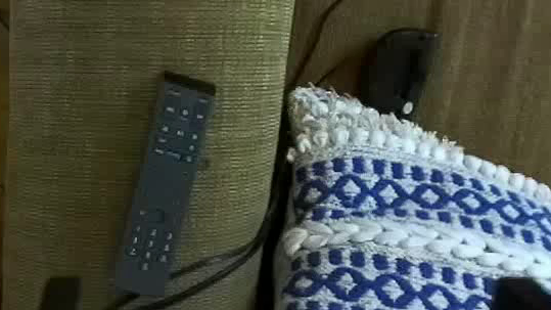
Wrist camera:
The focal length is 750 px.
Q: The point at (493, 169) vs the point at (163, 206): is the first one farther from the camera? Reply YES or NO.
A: YES
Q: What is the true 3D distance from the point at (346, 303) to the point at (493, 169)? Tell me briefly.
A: They're about 0.282 m apart.
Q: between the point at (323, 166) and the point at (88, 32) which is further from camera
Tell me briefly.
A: I think the point at (323, 166).
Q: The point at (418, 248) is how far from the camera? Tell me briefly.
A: 0.738 m, roughly.
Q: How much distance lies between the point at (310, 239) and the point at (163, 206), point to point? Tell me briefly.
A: About 0.195 m.
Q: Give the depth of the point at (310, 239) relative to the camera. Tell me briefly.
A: Close to 0.741 m.
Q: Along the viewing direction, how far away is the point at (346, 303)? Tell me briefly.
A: 0.678 m.
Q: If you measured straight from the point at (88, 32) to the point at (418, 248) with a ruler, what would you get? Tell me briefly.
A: Estimated: 0.366 m.
